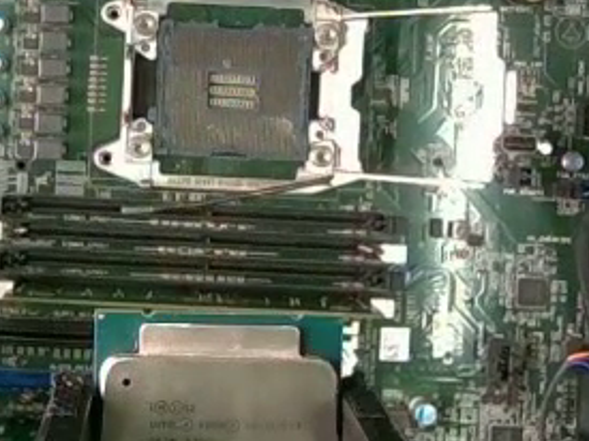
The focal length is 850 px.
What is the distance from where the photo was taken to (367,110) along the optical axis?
0.337m

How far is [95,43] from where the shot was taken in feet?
1.040

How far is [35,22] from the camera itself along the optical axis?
0.311 meters

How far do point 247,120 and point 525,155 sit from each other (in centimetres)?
11.1

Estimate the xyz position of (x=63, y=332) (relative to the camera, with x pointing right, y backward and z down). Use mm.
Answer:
(-89, -324, 43)

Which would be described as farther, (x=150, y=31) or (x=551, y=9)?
(x=551, y=9)

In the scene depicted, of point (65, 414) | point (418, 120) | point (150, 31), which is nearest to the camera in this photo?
point (65, 414)

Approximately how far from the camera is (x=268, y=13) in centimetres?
32.6

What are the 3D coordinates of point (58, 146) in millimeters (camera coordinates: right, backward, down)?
(-89, -312, -28)

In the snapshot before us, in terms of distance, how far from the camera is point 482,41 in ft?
1.101

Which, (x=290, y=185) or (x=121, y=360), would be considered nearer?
(x=121, y=360)

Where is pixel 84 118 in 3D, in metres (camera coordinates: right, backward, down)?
(-0.081, -0.319, -0.039)

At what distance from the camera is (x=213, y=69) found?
0.322 m

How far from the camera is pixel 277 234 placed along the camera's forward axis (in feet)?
1.092

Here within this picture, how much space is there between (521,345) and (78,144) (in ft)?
0.627

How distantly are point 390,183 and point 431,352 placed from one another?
68mm

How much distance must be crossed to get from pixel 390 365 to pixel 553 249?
0.258ft

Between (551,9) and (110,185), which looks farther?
(551,9)

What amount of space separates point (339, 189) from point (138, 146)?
8.0 centimetres

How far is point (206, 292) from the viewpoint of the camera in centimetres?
32.9

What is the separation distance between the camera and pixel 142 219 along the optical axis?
32.5 centimetres

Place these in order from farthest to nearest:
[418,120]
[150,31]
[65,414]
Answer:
1. [418,120]
2. [150,31]
3. [65,414]

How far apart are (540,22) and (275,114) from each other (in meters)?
0.112
